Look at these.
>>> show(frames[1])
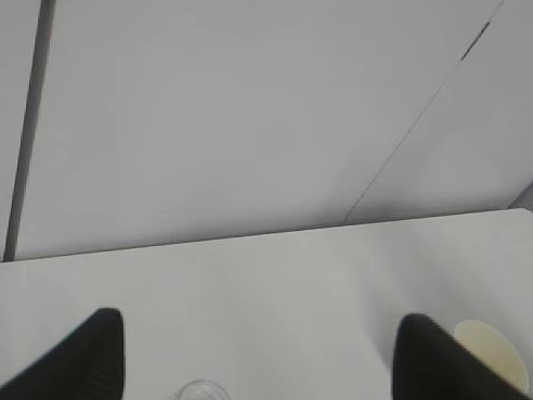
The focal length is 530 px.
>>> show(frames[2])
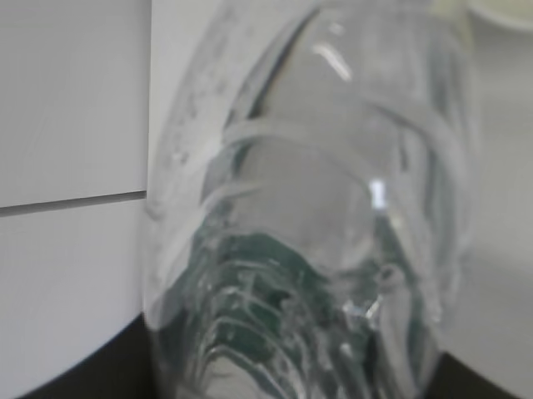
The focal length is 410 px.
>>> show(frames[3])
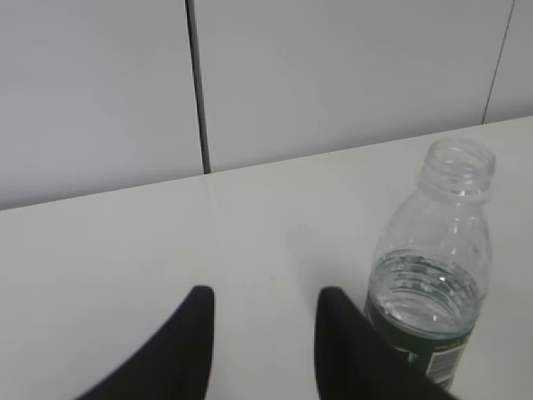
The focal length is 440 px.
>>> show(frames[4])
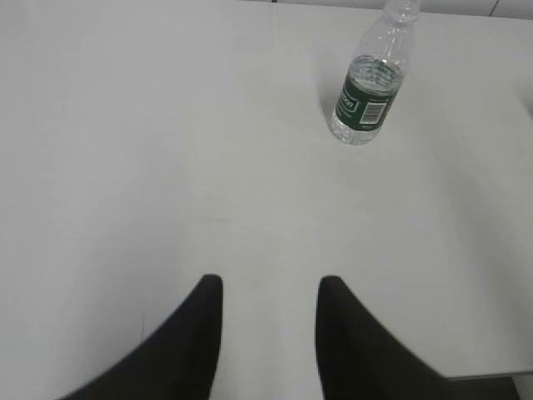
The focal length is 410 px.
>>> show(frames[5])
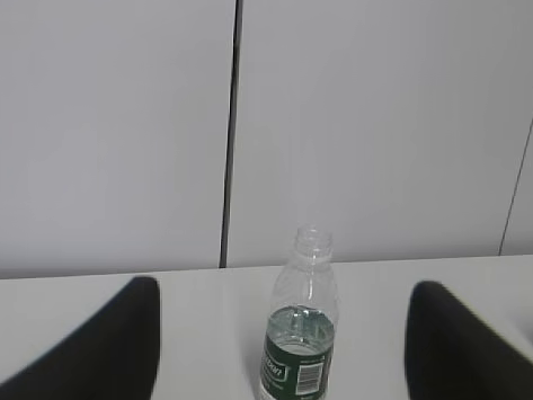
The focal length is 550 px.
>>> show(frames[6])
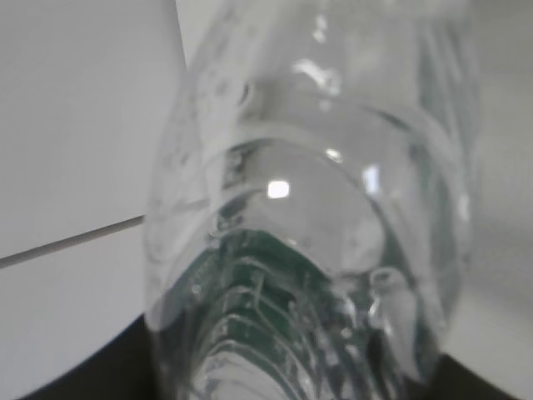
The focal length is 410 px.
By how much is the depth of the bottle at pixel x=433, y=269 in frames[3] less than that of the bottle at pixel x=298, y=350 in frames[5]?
22.3 cm.
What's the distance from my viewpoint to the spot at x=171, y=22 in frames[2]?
About 35.9 cm.
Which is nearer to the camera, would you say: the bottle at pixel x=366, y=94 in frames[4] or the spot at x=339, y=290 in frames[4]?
The spot at x=339, y=290 in frames[4].
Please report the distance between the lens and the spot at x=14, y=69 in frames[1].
About 32.6 cm.
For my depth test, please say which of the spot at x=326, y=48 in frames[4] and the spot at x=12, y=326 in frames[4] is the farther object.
The spot at x=326, y=48 in frames[4].
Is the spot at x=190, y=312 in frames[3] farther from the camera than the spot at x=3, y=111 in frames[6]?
No.
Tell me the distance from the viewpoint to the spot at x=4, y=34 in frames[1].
About 30.7 cm.
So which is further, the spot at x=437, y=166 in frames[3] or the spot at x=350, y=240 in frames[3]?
The spot at x=350, y=240 in frames[3].
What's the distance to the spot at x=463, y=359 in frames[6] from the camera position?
About 22.8 cm.
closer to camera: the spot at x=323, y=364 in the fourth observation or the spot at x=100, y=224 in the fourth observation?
The spot at x=323, y=364 in the fourth observation.
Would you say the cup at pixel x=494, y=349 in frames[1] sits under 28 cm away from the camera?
No.
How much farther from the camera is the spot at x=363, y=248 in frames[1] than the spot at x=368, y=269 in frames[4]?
27.7 cm.
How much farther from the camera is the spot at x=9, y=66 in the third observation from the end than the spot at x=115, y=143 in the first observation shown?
8.4 cm.
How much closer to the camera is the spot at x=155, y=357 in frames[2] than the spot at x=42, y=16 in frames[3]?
30.9 cm.
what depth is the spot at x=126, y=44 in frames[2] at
About 36.4 cm.
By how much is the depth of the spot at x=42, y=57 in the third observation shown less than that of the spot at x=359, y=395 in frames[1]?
9.3 cm.
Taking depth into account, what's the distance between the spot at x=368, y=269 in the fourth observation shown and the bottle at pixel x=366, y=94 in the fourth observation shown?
About 17.7 cm.
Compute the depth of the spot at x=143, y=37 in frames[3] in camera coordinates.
About 41.9 cm.
